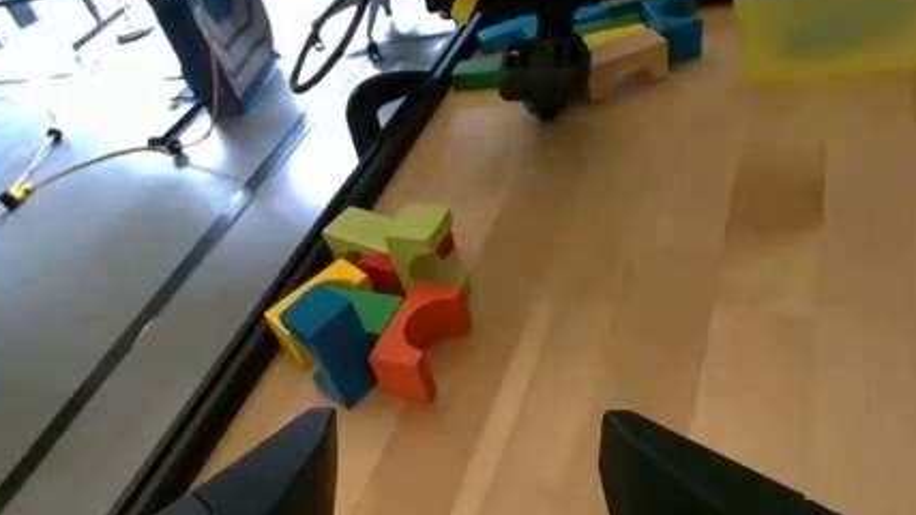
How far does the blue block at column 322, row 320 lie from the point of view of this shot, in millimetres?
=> 354 mm
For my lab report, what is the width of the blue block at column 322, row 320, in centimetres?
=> 3.1 cm
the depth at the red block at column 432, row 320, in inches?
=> 15.4 in
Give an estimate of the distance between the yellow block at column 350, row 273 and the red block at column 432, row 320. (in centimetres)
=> 6.4 cm
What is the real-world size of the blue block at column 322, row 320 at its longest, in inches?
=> 2.6 in
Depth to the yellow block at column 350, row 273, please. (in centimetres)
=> 42.3 cm
